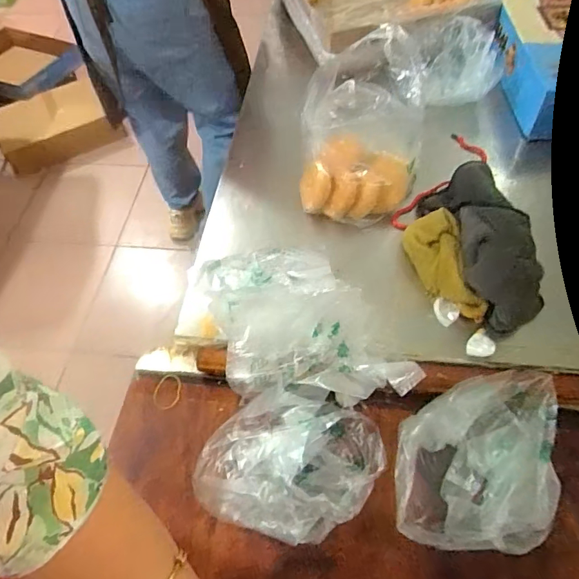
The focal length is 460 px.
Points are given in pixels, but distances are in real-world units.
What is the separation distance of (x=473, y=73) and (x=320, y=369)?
1.828ft

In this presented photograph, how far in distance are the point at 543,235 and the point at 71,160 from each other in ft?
5.629

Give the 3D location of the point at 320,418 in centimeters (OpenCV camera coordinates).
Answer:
(3.4, 14.3, 50.6)

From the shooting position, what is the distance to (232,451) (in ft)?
1.621

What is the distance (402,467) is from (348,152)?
38.7cm

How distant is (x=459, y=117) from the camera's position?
79.3 cm

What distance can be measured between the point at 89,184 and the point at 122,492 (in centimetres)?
161.4

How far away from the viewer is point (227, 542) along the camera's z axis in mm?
477

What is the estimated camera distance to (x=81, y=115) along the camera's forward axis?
1.759 m

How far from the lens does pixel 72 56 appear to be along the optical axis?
193.1 centimetres

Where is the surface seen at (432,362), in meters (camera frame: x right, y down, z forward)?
(0.169, 0.087, 0.541)

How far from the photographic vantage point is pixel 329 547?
18.62 inches

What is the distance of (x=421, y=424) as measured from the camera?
47.0 centimetres

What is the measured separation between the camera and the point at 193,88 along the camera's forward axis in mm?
1005

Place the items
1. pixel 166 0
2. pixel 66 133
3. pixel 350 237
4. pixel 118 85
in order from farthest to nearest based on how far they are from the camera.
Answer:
pixel 66 133, pixel 118 85, pixel 166 0, pixel 350 237

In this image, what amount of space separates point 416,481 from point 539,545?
12.2 centimetres

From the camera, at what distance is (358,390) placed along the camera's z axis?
0.512 meters

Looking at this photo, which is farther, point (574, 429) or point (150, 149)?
point (150, 149)

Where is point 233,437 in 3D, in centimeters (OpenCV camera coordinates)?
(-6.1, 16.1, 49.6)

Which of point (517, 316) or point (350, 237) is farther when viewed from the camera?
point (350, 237)

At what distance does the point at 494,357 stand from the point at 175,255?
1158 millimetres

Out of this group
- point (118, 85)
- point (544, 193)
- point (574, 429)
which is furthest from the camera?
point (118, 85)

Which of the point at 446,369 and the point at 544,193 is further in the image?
the point at 544,193
